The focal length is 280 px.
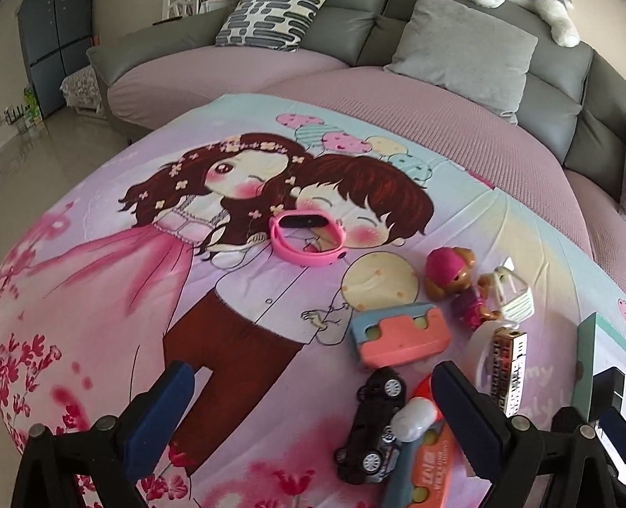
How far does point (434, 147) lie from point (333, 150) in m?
0.192

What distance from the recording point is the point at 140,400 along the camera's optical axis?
0.232 feet

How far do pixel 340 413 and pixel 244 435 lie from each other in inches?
2.42

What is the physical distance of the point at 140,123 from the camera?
2.509 ft

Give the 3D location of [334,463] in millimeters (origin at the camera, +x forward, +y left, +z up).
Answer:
(134, -13, -124)

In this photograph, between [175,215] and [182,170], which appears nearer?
[175,215]

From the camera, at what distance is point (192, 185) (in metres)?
0.270

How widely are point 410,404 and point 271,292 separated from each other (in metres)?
0.125

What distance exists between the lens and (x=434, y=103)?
528mm

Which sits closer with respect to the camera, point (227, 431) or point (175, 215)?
point (227, 431)

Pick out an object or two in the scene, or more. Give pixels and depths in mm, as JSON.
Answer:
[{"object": "toy car", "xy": [372, 426], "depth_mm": 129}]

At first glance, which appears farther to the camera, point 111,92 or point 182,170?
point 111,92

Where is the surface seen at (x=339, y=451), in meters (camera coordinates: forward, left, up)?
(0.139, -0.016, -0.117)

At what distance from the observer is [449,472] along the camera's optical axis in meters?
0.116

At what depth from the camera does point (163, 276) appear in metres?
0.202

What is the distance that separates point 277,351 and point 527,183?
492mm

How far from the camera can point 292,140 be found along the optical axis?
12.98 inches

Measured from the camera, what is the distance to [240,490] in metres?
0.117
